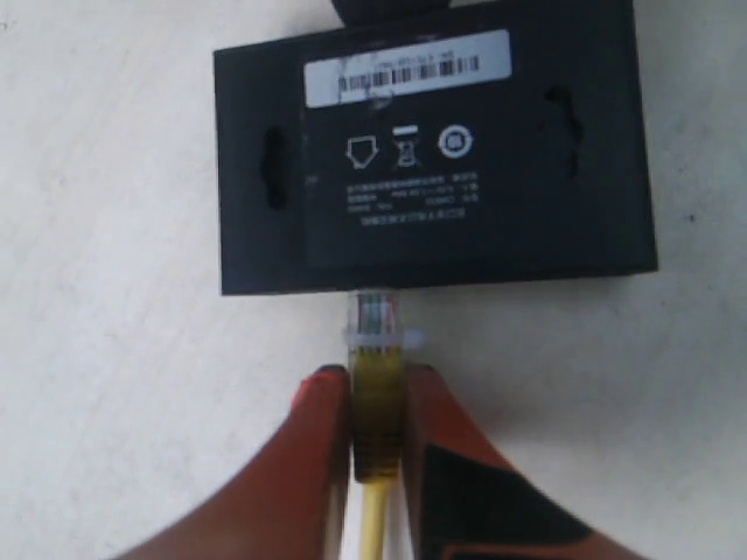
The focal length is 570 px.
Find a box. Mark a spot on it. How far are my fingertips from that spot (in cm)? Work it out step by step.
Where the fingertips would meet: pixel (379, 407), depth ~ 12.0 cm
Box: pixel (433, 176), depth ~ 10.5 cm
Forward = object depth - fingertip depth = 10.5 - 12.0 = -1.5 cm
Right of the fingertips ~ 1.0 cm
Down from the fingertips ~ -4.6 cm
Distance = sqrt(forward**2 + right**2 + down**2) = sqrt((-1.5)**2 + 1.0**2 + (-4.6)**2) = 4.9 cm
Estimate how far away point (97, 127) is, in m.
0.154
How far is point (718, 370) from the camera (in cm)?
11.4
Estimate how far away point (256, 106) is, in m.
0.115
